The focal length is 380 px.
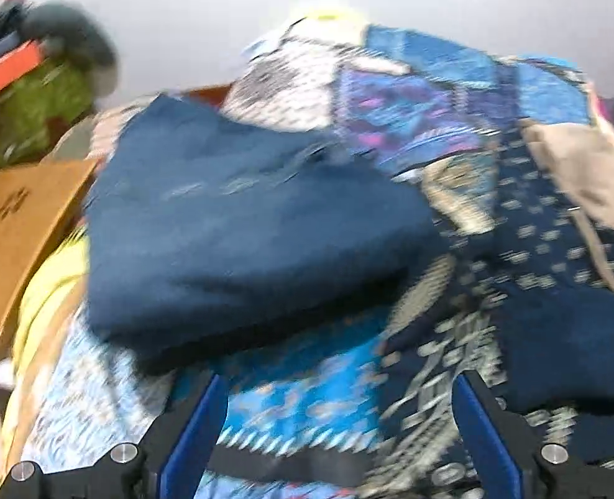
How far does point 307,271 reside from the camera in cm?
21.9

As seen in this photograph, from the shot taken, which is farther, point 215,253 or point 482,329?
point 482,329

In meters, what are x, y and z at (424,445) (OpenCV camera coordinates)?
(0.067, 0.113, 0.193)

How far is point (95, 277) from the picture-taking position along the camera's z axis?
8.34 inches

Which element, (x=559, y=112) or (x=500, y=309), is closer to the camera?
(x=500, y=309)

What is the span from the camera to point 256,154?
338 millimetres

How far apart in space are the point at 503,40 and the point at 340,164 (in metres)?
1.41

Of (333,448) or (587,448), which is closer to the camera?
(587,448)

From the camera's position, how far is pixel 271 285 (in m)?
0.22

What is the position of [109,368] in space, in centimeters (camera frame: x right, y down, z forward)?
(-17.0, 9.7, 28.2)

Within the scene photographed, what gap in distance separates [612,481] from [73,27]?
5.342 ft

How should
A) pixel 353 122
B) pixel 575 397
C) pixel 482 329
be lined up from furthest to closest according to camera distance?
1. pixel 353 122
2. pixel 482 329
3. pixel 575 397

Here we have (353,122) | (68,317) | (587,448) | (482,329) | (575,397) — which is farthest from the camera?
(353,122)

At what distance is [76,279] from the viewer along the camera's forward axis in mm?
330

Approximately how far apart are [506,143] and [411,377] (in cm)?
26.6

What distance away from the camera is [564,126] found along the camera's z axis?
0.32 m

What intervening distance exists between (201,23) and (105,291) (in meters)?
1.39

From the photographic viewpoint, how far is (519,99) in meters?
0.58

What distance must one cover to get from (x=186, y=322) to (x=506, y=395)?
20.6cm

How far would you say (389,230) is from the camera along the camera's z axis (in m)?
0.23

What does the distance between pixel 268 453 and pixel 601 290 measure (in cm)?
30.1

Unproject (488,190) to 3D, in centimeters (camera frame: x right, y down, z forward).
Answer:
(17.4, -6.0, 33.7)

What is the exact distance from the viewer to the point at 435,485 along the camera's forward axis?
172 mm
